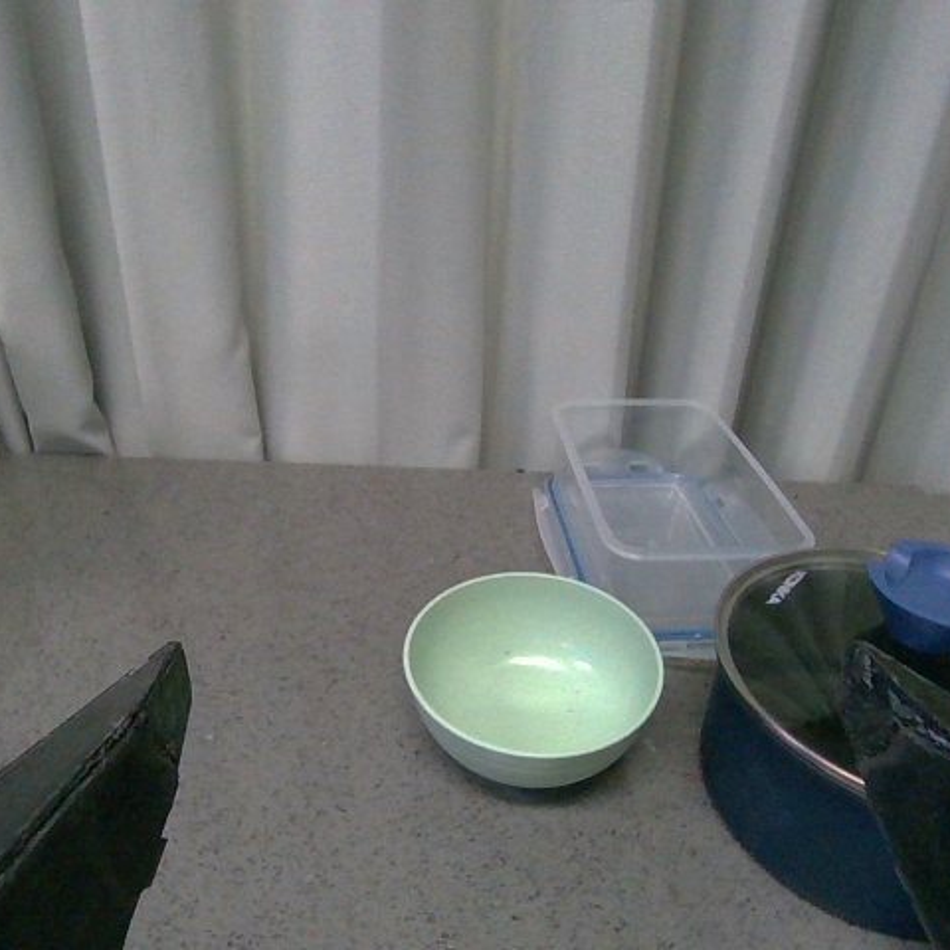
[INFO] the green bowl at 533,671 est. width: 13 cm
